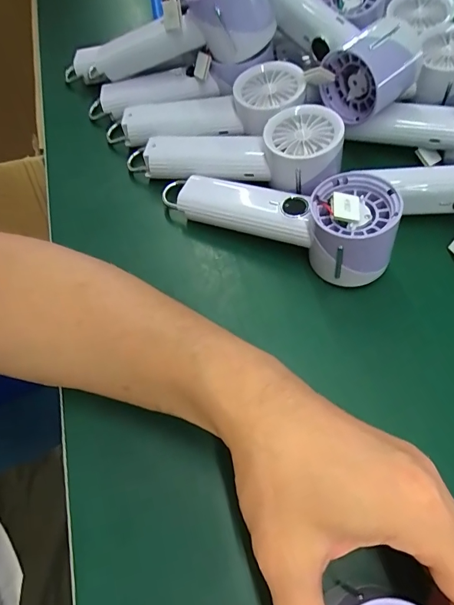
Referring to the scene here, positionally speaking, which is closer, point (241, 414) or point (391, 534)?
point (391, 534)

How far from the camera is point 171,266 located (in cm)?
35.8

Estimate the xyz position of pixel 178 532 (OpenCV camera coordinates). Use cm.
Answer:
(-2.9, 14.0, 24.8)

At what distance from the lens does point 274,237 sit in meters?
0.329

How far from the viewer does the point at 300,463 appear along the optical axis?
17.6cm

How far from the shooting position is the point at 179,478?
26.1cm

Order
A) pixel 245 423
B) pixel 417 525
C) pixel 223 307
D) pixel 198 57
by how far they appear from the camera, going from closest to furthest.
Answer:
pixel 417 525, pixel 245 423, pixel 223 307, pixel 198 57

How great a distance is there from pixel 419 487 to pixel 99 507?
0.188m

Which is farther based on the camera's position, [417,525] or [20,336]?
[20,336]

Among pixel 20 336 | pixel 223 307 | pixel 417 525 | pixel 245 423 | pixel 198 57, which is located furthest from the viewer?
pixel 198 57

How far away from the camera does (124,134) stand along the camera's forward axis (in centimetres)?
39.7

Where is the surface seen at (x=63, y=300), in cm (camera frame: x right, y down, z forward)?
(-9.9, -0.1, 24.7)

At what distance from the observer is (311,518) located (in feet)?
0.549

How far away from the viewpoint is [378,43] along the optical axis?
1.025 feet

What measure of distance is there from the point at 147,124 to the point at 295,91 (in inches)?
5.53

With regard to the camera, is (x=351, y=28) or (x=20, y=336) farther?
(x=351, y=28)

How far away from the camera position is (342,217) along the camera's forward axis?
0.938 ft

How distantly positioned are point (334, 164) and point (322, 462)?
0.783 ft

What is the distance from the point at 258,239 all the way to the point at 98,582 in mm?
258

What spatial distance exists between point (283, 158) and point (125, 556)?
0.974 feet

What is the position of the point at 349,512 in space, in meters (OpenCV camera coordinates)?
(0.049, 0.084, 0.163)

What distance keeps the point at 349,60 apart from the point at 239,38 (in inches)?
3.68

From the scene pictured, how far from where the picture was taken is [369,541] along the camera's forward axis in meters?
0.168
